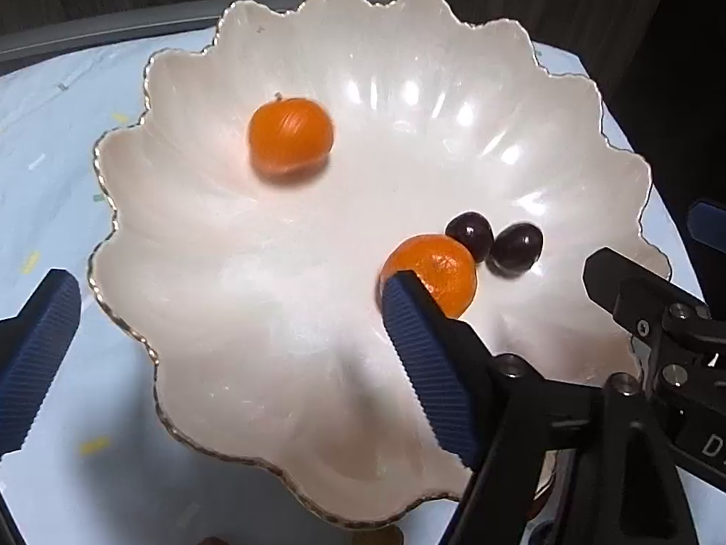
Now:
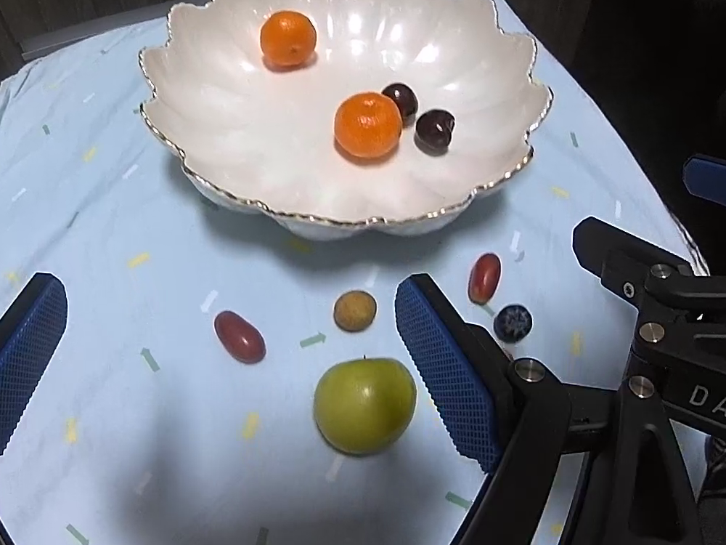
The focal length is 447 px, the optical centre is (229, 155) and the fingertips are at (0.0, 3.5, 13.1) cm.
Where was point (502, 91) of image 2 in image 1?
[606, 224]
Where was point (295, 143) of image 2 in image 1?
[325, 284]
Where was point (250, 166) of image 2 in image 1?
[259, 320]
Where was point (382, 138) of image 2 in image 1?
[459, 297]
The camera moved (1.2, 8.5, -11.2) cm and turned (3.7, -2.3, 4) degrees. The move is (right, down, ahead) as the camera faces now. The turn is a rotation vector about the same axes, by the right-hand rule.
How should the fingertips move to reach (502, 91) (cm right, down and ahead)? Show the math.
In image 1: (606, 224)
Lens distortion: too large to triangulate
Depth by eye ~ 28.5 cm
Right of the camera ~ 20.2 cm
Down from the camera ~ -4.8 cm
From the fingertips = (right, down, depth) - fingertips = (20.2, -4.8, 28.5) - (0.0, 3.5, 13.1) = (20.2, -8.3, 15.4) cm
Is that point where the fingertips would close? no
